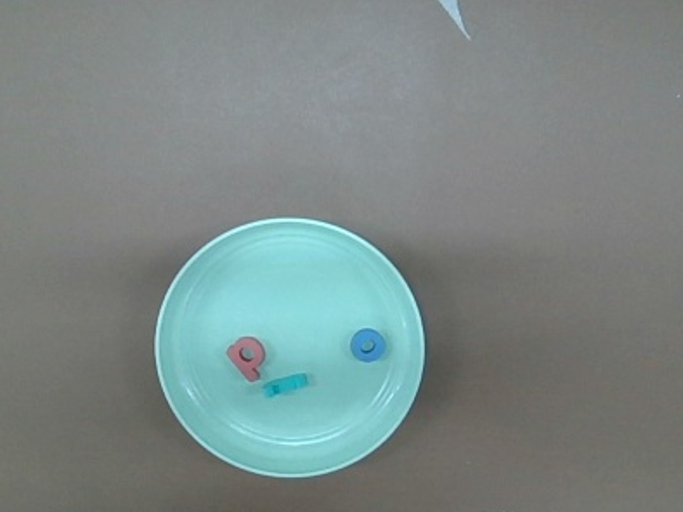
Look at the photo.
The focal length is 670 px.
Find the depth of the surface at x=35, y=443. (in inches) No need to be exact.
Close to 21 in.

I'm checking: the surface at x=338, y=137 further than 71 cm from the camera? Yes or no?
no

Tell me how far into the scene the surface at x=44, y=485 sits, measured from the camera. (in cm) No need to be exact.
Roughly 53 cm.

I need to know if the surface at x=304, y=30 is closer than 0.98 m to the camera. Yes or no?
yes

